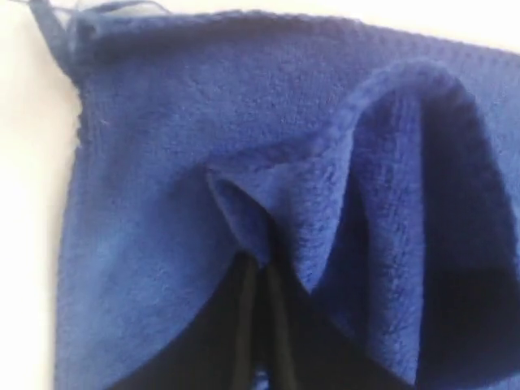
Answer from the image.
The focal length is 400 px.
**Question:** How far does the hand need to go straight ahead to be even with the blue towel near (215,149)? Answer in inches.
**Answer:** 0.6in in the pointing direction.

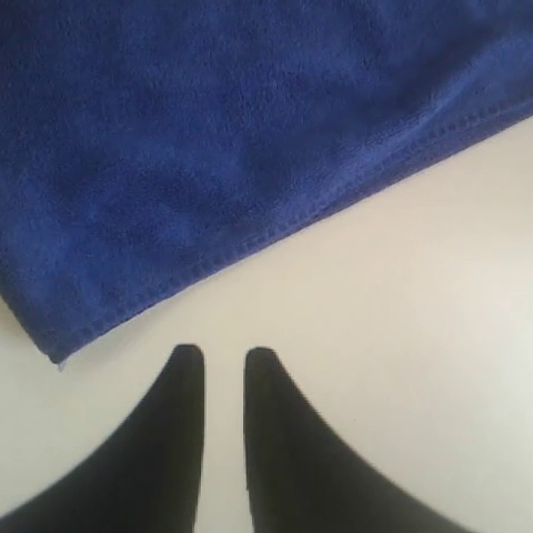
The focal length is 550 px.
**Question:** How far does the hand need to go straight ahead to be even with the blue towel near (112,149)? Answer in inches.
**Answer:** 4.2in in the pointing direction.

